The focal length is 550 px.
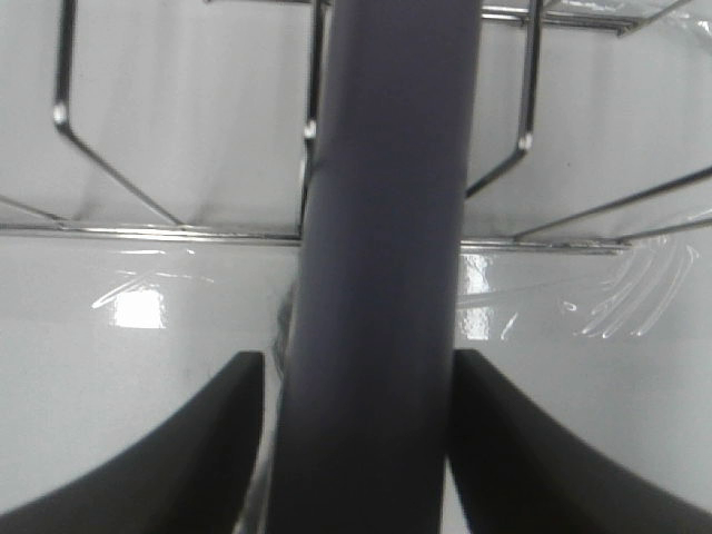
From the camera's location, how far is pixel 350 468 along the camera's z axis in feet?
0.329

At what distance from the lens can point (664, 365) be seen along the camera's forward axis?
0.201 meters

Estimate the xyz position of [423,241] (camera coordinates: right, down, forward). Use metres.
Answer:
(0.013, -0.001, 0.106)

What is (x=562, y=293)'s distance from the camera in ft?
0.652

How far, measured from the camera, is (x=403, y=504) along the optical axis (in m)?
0.100

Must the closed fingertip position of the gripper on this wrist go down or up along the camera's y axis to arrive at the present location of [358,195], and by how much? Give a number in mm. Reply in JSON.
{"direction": "up", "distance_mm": 41}

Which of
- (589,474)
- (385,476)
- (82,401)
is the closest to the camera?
(589,474)

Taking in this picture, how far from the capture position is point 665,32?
0.205 meters

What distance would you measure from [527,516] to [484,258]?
0.128 m

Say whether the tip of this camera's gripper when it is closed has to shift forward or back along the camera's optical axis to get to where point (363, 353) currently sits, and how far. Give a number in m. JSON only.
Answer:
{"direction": "back", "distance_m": 0.018}

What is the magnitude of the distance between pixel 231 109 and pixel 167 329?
0.078m

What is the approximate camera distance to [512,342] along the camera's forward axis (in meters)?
0.196

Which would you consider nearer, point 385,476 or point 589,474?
point 589,474

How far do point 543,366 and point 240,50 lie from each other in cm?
15.3

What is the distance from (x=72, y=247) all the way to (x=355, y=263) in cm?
12.3

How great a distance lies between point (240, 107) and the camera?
19.2 cm

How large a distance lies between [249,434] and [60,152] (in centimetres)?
13.1

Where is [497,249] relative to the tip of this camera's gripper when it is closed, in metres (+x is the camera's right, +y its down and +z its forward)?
(0.050, -0.030, 0.077)

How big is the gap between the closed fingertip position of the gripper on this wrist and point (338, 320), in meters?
0.025

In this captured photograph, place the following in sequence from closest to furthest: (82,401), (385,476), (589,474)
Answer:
(589,474) < (385,476) < (82,401)

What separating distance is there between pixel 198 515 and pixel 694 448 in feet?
0.638

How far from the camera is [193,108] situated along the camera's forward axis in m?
0.191

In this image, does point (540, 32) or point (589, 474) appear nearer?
point (589, 474)

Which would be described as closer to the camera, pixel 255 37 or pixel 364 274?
pixel 364 274

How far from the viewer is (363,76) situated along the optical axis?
4.25 inches

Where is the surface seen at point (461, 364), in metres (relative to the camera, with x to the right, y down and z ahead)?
(0.021, 0.023, 0.109)

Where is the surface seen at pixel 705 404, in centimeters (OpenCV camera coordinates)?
(12.5, 5.6, 20.2)
